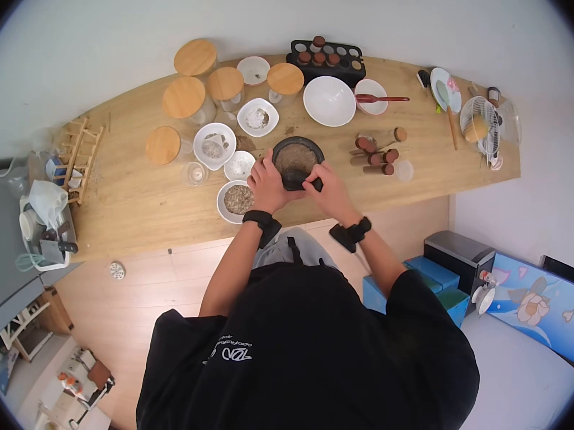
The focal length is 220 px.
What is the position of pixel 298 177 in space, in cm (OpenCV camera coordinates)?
(2.6, -8.3, 48.6)

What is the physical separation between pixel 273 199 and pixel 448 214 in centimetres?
205.9

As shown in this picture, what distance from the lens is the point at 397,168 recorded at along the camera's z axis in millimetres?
609

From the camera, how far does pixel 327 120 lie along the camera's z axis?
1.923ft

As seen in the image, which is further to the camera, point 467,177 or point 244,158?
point 467,177

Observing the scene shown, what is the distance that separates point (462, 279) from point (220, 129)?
1785 mm

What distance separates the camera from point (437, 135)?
0.67 meters

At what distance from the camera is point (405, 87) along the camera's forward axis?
24.22 inches

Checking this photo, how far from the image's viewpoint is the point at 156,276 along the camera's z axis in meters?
1.37

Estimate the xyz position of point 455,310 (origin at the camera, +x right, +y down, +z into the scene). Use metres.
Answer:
(1.044, 0.595, 0.973)

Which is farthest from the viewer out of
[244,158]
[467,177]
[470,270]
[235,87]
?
[470,270]

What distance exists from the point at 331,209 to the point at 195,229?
387 millimetres

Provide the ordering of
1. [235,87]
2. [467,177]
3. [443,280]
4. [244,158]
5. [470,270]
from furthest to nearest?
[443,280] → [470,270] → [467,177] → [244,158] → [235,87]

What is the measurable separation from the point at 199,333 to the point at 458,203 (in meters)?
2.20

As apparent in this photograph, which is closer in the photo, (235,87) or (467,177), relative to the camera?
(235,87)

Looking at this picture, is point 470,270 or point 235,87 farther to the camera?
point 470,270

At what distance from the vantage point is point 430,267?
149.7 cm

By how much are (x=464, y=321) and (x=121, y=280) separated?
259.7 cm

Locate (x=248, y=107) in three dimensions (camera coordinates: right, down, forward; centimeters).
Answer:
(-10.5, -29.6, 55.1)

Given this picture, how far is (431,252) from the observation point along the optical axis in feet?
5.23

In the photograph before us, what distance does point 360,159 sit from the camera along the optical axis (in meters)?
0.63

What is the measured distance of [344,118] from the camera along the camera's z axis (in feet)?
1.92

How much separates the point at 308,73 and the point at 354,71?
0.449 ft
